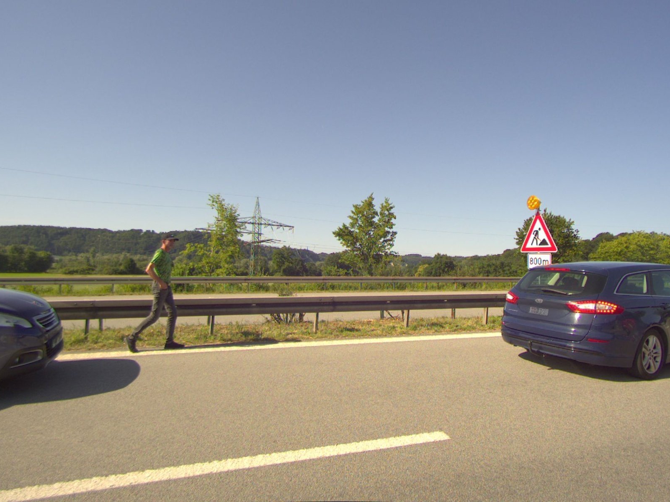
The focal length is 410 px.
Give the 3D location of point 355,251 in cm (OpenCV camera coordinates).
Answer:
(146, 0, 2902)

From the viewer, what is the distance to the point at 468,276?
80.2ft

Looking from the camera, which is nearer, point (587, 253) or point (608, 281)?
point (608, 281)

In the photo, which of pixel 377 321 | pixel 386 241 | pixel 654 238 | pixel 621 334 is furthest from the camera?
pixel 654 238

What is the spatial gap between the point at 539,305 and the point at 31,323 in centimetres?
625

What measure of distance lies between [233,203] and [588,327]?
22.4 metres

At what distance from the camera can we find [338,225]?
29109 mm

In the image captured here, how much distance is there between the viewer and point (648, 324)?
17.9ft

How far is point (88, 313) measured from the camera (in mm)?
6629

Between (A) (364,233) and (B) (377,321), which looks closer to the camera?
(B) (377,321)

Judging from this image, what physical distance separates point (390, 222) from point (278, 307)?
22430 mm

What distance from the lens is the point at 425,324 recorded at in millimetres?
8597

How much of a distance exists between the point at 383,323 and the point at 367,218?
21723 millimetres

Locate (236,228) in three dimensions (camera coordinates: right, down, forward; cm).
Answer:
(-606, -131, 2538)

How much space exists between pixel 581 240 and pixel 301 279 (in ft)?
98.8

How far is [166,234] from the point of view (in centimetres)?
645

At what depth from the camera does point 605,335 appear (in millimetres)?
5015

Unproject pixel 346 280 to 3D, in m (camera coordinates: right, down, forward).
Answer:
(0.67, 1.71, 25.12)

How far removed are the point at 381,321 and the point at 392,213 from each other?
70.5 ft

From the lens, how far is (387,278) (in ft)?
74.7

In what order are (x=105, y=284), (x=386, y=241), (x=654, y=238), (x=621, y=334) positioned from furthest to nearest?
(x=654, y=238), (x=386, y=241), (x=105, y=284), (x=621, y=334)

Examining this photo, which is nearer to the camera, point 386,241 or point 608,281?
point 608,281

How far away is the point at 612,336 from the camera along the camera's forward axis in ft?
16.4
